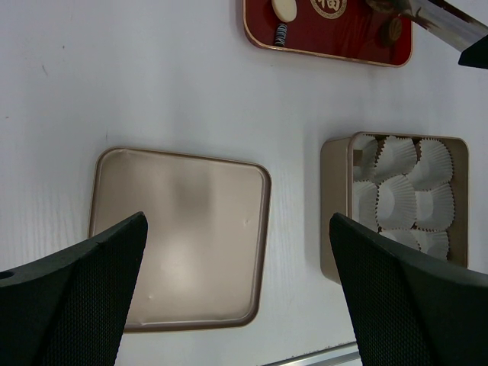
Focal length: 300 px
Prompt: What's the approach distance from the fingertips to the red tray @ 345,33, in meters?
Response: Approx. 0.314 meters.

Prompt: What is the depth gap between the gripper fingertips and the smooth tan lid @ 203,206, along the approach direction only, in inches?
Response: Approx. 4.4 inches.

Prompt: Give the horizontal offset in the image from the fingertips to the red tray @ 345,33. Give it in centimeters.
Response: Right 13.6 centimeters.

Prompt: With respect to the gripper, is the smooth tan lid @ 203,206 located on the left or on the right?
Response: Left.

